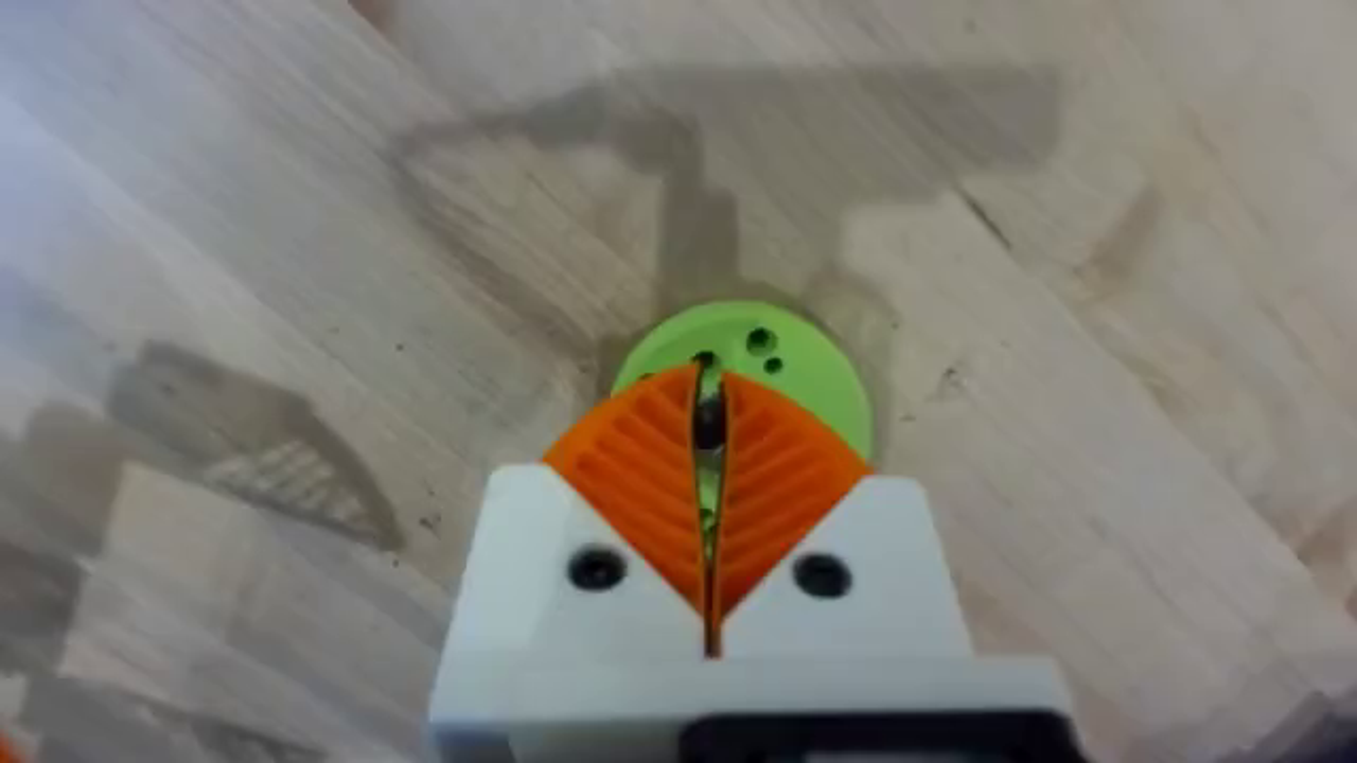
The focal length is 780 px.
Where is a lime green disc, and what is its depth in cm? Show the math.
Position in the image: (755, 340)
Endpoints: (644, 335), (866, 393)
Size in the image = √((866 - 644)² + (393 - 335)²) = 229 px
Actual size ≈ 7.5 cm
Distance from the camera = focal length · actual size / size in the image = 780 · 7.5 / 229 = 25.5 cm
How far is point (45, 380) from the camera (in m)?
0.259
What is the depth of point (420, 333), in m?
0.260
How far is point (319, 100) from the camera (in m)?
0.237
